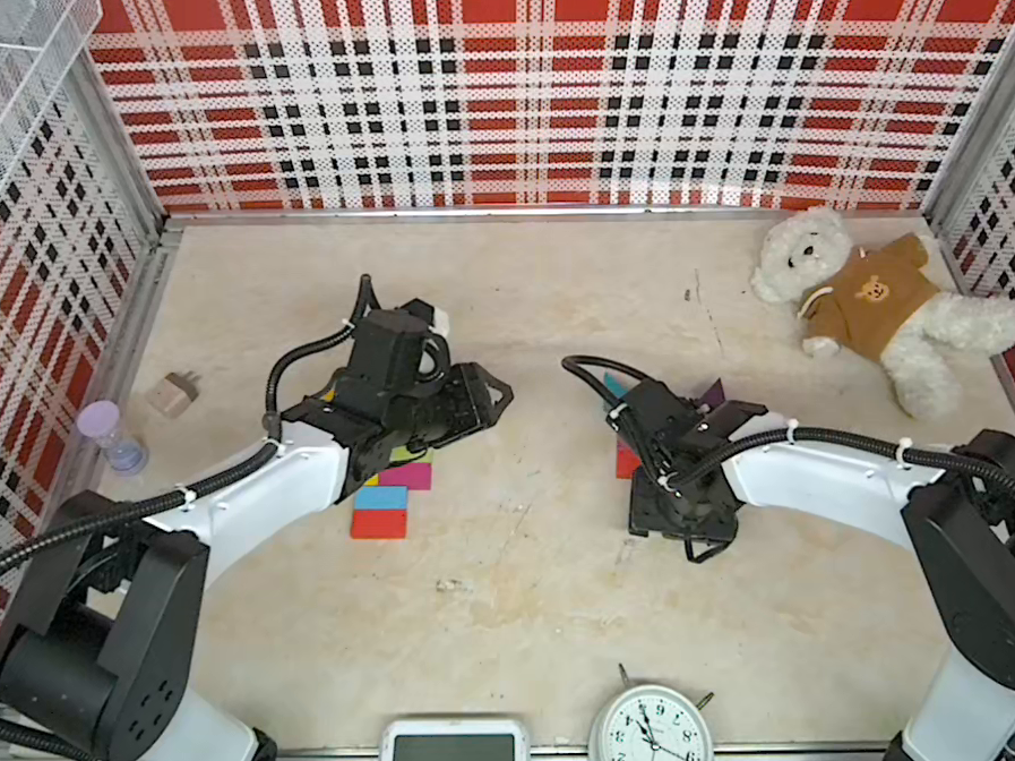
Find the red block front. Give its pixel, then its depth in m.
(363, 524), 0.915 m
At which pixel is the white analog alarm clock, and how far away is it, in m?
(651, 744), 0.746 m
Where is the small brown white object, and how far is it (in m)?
(173, 394), 1.015 m
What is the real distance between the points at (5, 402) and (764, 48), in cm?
100.8
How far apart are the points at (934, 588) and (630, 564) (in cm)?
43.7
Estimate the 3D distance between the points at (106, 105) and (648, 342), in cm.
78.3
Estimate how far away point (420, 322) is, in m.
0.745
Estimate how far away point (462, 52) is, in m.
1.076
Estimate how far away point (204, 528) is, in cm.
49.3
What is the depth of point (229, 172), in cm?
122.4
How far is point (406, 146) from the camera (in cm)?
120.3
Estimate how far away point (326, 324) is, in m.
1.109
